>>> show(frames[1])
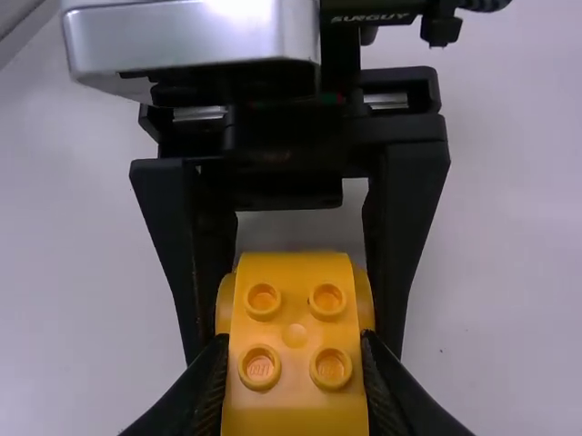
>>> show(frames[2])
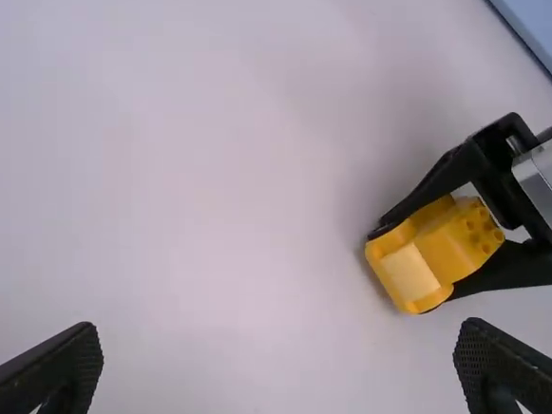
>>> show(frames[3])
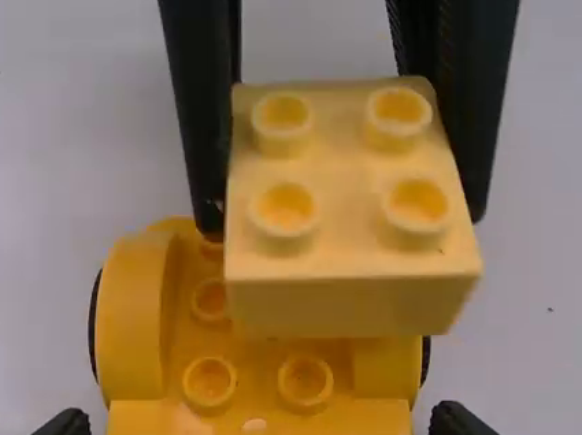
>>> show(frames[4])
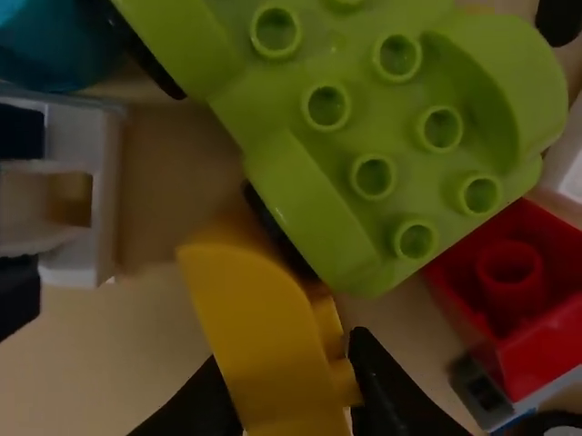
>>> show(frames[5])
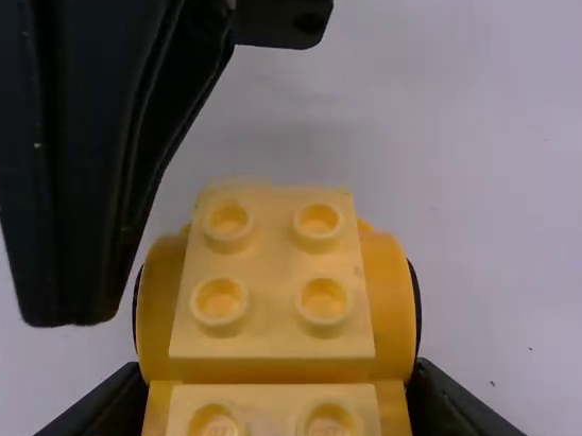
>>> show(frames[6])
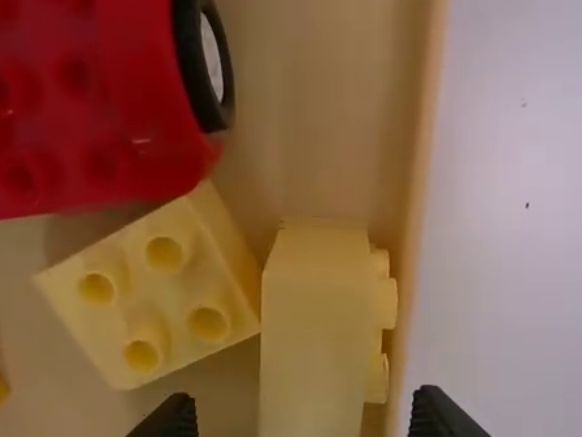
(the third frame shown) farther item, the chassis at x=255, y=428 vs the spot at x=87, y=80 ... the spot at x=87, y=80
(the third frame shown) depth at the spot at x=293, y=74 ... 7.3in
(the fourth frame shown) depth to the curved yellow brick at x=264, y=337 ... 2.5in
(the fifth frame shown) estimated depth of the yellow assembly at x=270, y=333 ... 2.6in
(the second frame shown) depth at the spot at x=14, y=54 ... 8.3in
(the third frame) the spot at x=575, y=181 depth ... 6.1in
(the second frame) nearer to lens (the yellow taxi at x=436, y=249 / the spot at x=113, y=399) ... the spot at x=113, y=399
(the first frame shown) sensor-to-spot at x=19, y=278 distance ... 6.7in
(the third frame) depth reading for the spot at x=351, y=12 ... 8.4in
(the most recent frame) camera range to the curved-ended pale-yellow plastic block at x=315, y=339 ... 3.6in
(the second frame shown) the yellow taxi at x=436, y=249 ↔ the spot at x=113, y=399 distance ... 7.6in
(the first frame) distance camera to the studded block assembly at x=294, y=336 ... 3.4in
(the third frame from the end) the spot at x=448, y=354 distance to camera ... 4.2in
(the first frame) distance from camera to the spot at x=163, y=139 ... 4.3in
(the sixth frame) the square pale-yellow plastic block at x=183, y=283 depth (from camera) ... 4.1in
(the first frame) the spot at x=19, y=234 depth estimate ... 7.4in
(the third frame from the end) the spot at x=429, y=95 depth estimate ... 2.8in
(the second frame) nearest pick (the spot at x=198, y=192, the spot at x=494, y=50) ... the spot at x=198, y=192
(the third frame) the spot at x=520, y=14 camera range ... 8.5in
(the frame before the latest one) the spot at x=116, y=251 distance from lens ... 2.6in
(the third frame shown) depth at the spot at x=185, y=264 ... 4.1in
